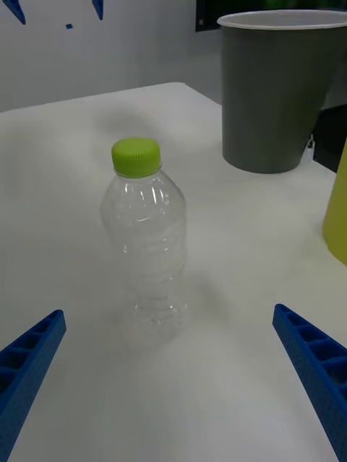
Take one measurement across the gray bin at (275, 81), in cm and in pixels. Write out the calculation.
True size ≈ 28.6 cm
Edges: (282, 10), (282, 171)
Apparent size = 171 - 10 = 161 px
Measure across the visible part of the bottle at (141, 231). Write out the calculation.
True size ≈ 6.0 cm
Edges: (107, 231), (186, 231)
Apparent size = 186 - 107 = 79 px
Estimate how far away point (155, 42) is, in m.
1.673
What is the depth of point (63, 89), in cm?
161.2
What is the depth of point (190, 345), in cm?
29.1
